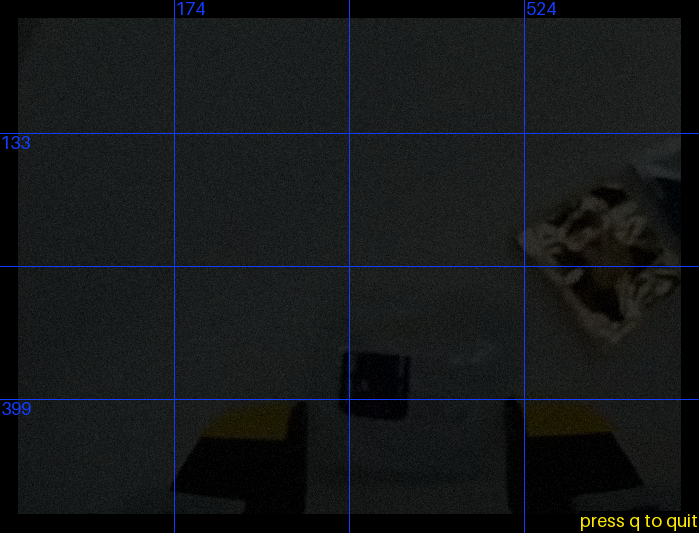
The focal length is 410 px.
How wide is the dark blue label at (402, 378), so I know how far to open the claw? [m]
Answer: 0.023 meters
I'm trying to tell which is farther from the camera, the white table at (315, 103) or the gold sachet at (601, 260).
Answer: the white table
